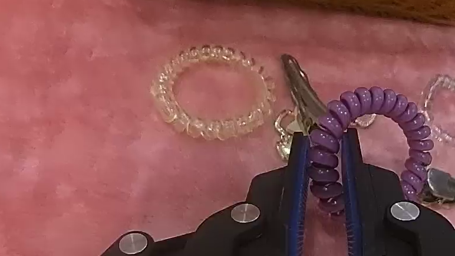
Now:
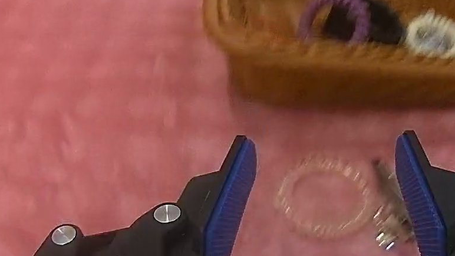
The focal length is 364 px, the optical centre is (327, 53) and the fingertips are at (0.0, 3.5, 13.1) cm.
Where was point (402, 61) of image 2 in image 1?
out of view
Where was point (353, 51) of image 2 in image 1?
out of view
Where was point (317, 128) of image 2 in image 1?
[223, 19]
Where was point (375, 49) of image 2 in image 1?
out of view
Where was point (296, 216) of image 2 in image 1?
[176, 109]
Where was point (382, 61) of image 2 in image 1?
out of view
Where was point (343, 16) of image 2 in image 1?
out of view
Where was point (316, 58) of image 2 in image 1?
out of view
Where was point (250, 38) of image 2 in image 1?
out of view
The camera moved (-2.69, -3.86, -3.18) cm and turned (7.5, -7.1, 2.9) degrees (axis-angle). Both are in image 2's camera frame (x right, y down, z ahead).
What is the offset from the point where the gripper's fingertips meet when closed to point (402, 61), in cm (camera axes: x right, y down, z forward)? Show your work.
In image 1: out of view, so can't triangulate
Depth by eye: about 20.3 cm
Right of the camera = (x - centre x) * depth / focal length = (402 - 327) * 20.3 / 364 = 4.2 cm
Down from the camera = (y - centre y) * depth / focal length = (61 - 53) * 20.3 / 364 = 0.4 cm
From the fingertips = (right, down, depth) - fingertips = (4.2, 0.4, 20.3) - (0.0, 3.5, 13.1) = (4.2, -3.1, 7.2) cm
Between the fingers? no
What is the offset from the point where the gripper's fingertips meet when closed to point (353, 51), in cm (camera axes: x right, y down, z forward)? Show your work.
In image 1: out of view, so can't triangulate
Depth by eye: about 19.6 cm
Right of the camera = (x - centre x) * depth / focal length = (353 - 327) * 19.6 / 364 = 1.4 cm
Down from the camera = (y - centre y) * depth / focal length = (51 - 53) * 19.6 / 364 = -0.1 cm
From the fingertips = (right, down, depth) - fingertips = (1.4, -0.1, 19.6) - (0.0, 3.5, 13.1) = (1.4, -3.6, 6.5) cm
Between the fingers? no
